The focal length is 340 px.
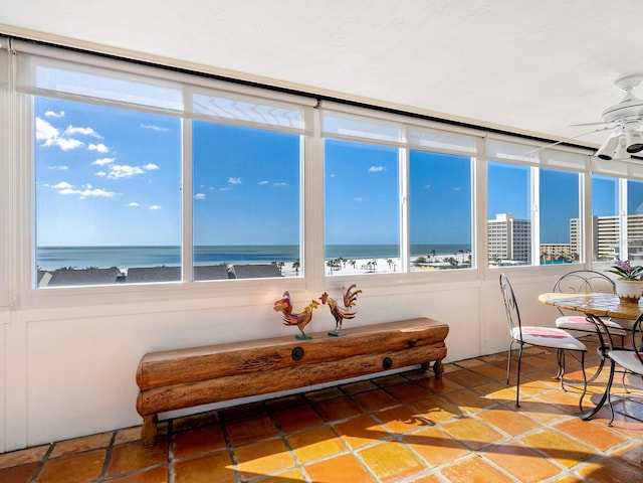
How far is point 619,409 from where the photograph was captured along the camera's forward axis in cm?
249

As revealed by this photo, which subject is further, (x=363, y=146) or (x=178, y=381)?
(x=363, y=146)

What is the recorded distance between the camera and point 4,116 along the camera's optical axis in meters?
2.08

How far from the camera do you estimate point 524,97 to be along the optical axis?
9.54 feet

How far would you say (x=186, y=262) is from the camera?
255 cm

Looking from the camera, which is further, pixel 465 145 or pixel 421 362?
pixel 465 145

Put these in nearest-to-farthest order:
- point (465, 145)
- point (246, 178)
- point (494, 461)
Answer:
1. point (494, 461)
2. point (246, 178)
3. point (465, 145)

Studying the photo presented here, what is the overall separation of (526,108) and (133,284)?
370 centimetres

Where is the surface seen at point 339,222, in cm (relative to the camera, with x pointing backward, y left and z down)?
(-315, -16, -17)

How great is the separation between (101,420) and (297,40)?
2.78m

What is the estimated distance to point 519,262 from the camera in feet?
13.5

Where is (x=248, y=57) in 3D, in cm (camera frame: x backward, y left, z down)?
(-227, 49, -124)

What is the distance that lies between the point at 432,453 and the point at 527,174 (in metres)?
3.61

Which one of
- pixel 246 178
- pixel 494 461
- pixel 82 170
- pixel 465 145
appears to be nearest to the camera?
pixel 494 461

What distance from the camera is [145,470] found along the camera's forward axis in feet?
6.17

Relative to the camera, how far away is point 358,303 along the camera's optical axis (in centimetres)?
310

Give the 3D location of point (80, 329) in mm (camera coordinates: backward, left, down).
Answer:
(-2236, 1598, 584)

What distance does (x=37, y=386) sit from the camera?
2.13 meters

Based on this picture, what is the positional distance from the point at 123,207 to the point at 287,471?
203cm

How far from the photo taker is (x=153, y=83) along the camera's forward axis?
2416mm

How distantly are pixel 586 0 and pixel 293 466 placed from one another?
9.54ft

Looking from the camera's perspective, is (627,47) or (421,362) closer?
(627,47)

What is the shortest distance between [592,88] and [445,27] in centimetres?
168
